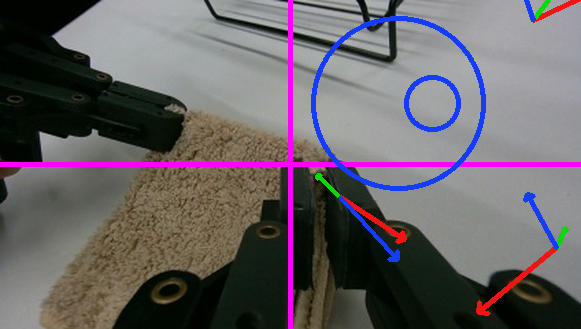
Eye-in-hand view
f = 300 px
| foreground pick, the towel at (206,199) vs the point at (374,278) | the point at (374,278) |
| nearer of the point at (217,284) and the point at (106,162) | the point at (217,284) |
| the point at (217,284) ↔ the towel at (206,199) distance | 3.7 in |
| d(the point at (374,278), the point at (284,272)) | 1.1 in |
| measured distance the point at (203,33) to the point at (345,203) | 10.7 in |
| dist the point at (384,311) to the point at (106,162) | 9.0 in |
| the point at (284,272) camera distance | 2.2 in |
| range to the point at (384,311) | 2.6 in |
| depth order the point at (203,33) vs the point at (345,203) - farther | the point at (203,33) |
